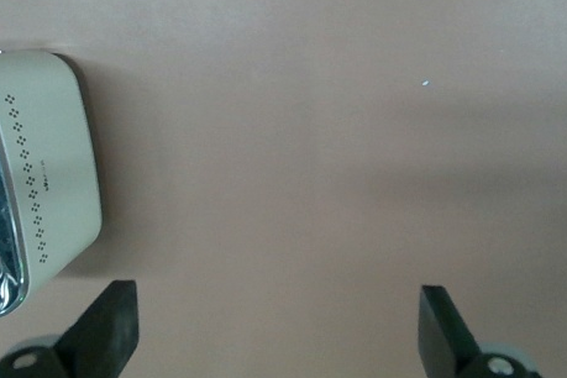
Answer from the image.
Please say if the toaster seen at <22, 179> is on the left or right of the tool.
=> left
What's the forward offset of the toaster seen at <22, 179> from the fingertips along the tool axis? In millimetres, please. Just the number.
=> 281
